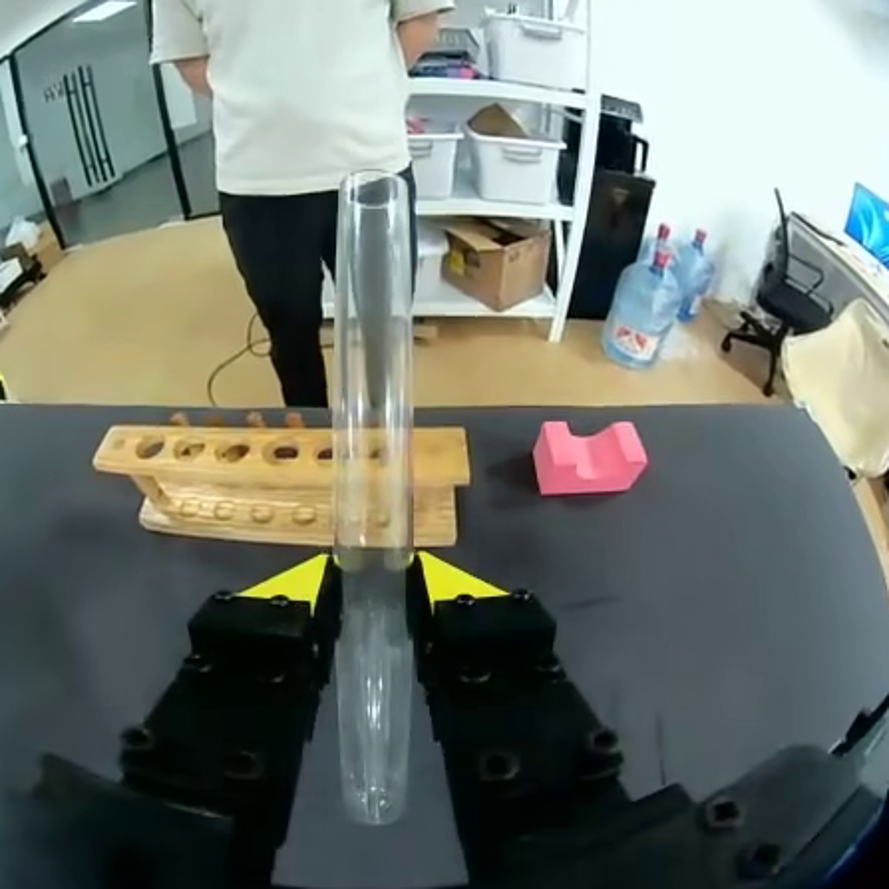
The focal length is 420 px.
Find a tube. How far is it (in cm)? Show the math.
Pixel: (370, 299)
Opposite edges: (335, 498), (411, 497)
Size in the image = √((411 − 335)² + (498 − 497)²) = 76 px
True size ≈ 2.0 cm
Depth = focal length × true size / size in the image = 420 × 2.0 / 76 = 11.1 cm
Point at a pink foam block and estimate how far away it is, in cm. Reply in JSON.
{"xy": [605, 460], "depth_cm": 29.0}
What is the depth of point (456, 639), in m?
0.067
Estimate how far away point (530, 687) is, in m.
0.060
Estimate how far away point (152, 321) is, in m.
1.928
